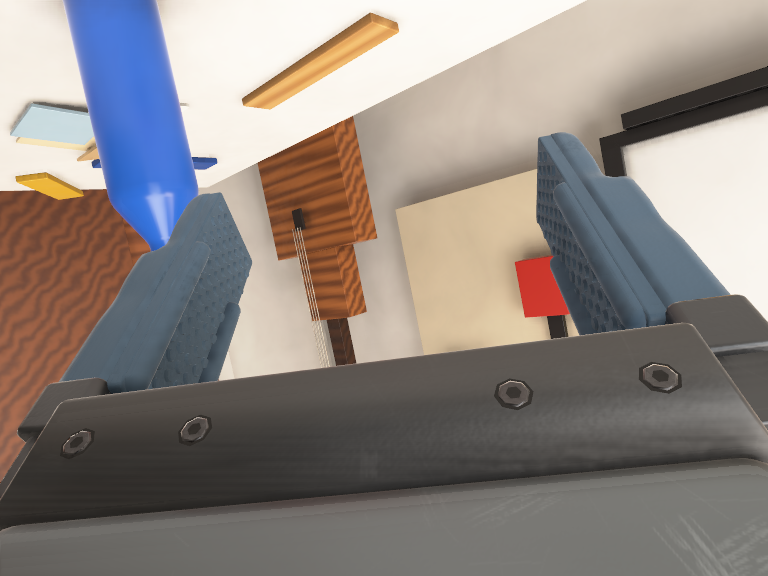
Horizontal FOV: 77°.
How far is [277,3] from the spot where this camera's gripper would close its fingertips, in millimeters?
432

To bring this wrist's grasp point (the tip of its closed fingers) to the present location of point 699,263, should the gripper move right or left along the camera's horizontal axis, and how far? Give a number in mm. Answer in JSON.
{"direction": "right", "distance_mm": 57}

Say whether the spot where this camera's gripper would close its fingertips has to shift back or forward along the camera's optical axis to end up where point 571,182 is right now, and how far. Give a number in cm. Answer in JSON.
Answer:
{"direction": "back", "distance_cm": 3.6}

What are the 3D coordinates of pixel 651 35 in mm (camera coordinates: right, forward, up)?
(739, 1327, 697)

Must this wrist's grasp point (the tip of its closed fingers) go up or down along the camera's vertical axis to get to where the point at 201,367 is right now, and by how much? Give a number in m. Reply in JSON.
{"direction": "down", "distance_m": 0.046}

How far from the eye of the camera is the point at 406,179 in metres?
1.935

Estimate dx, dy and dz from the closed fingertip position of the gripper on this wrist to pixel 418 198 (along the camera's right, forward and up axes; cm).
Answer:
(13.8, 176.3, 33.0)

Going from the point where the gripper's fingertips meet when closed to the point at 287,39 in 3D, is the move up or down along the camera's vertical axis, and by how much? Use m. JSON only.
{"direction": "up", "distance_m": 0.262}

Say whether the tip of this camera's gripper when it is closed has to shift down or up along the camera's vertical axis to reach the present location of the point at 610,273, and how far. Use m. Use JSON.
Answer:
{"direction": "down", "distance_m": 0.023}

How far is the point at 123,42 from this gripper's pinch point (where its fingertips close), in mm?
363

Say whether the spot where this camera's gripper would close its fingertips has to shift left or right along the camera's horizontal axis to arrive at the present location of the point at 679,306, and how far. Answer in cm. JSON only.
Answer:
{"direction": "right", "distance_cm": 4.8}

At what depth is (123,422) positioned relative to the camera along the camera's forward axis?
0.070 m

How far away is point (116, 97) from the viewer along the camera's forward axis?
0.389 meters

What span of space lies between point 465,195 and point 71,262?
1254 millimetres

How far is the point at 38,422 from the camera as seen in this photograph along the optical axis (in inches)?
3.32

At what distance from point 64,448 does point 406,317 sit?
200.0cm

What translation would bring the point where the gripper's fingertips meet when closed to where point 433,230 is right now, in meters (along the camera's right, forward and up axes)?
(0.182, 1.612, 0.185)

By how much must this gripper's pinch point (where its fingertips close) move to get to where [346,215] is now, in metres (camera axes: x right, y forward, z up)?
(-0.133, 1.562, 0.232)

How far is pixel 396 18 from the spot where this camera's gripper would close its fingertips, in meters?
0.499

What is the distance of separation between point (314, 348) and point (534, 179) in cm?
133.3
